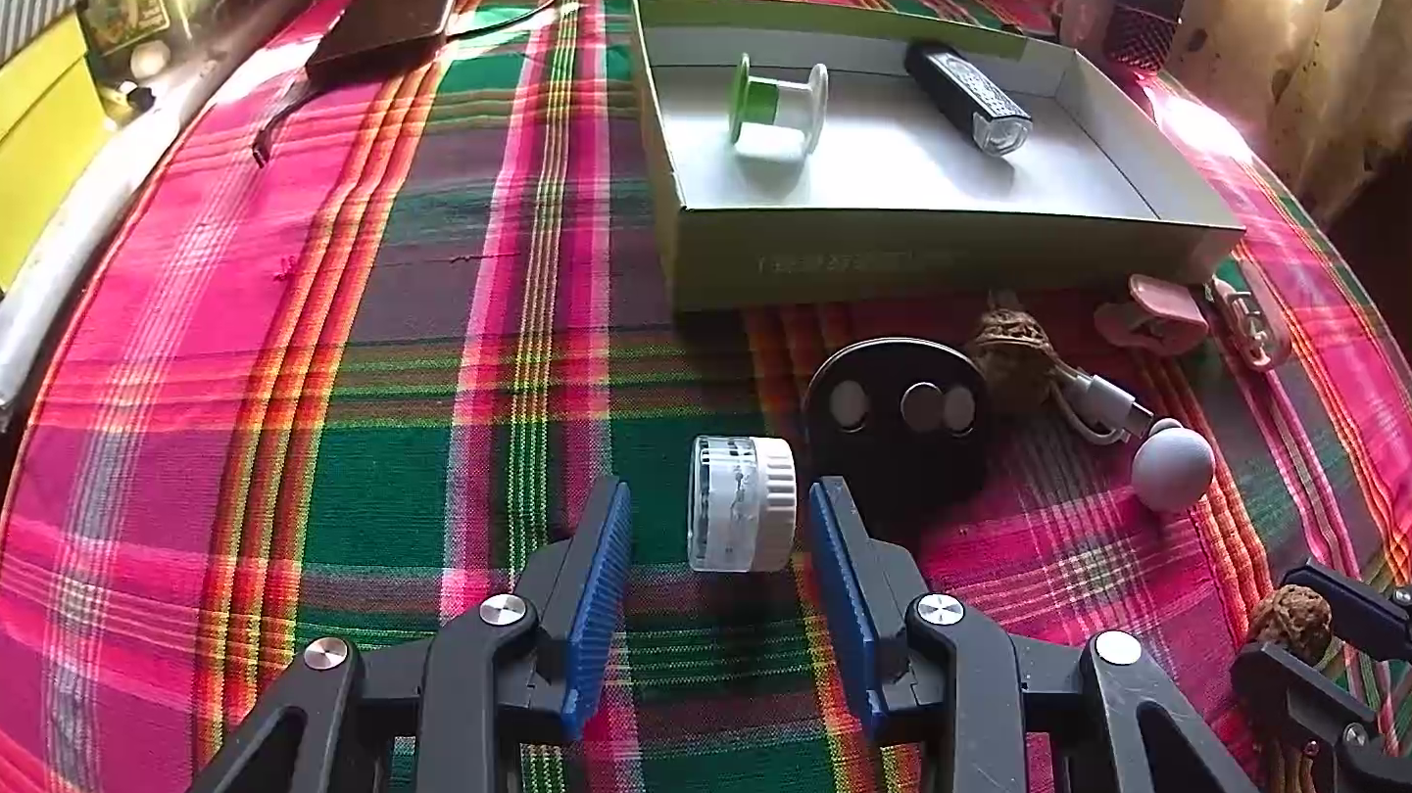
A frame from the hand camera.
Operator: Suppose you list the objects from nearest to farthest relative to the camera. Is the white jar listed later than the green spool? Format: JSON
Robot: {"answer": "no"}
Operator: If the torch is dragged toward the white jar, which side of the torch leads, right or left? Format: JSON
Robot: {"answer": "left"}
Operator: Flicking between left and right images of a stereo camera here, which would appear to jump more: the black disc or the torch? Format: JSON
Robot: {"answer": "the black disc"}
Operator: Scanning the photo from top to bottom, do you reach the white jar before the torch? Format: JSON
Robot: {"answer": "no"}
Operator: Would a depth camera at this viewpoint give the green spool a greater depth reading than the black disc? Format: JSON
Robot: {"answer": "yes"}
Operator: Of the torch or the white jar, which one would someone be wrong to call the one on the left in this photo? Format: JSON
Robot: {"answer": "the torch"}
